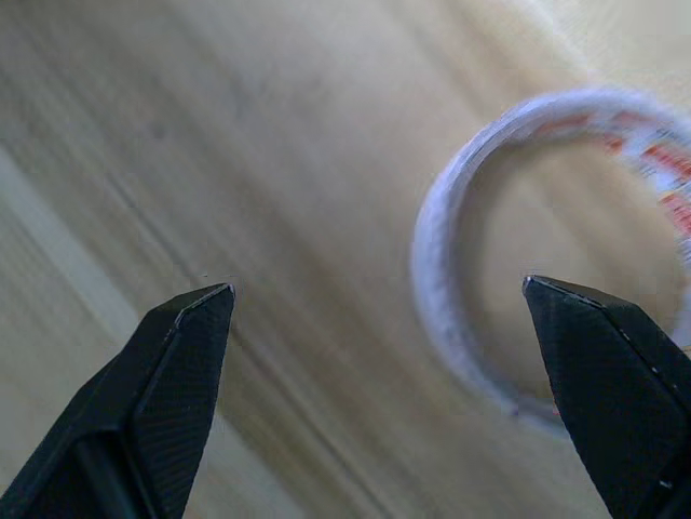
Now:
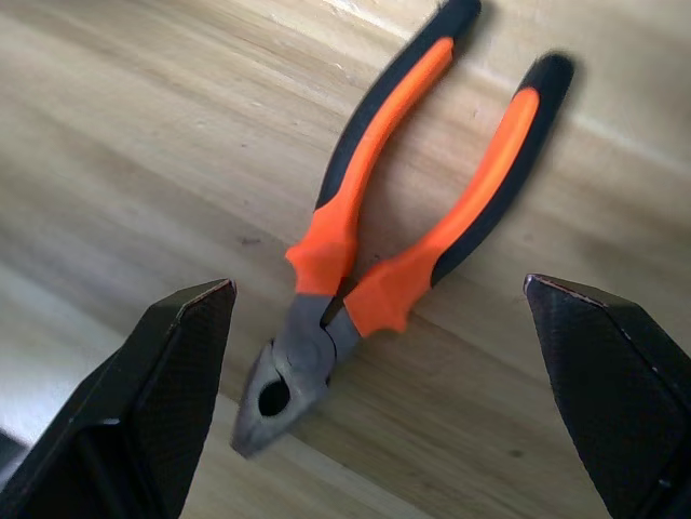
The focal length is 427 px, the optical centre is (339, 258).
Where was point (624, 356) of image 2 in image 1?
on the gripper
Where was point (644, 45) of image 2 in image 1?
out of view
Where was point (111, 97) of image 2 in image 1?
out of view
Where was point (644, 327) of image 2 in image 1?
on the gripper
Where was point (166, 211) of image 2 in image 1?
out of view
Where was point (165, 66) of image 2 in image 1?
out of view
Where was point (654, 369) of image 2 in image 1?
on the gripper
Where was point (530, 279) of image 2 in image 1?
on the gripper
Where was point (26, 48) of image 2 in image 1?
out of view
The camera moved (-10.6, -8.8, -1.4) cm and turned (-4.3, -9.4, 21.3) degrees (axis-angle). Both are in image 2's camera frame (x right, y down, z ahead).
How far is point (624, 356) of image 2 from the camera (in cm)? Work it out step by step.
Same point in image 1: it moves with the camera, so can't triangulate
Estimated depth ≈ 6.8 cm
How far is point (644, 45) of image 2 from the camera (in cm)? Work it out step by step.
Same point in image 1: out of view, so can't triangulate
Estimated depth ≈ 12.9 cm
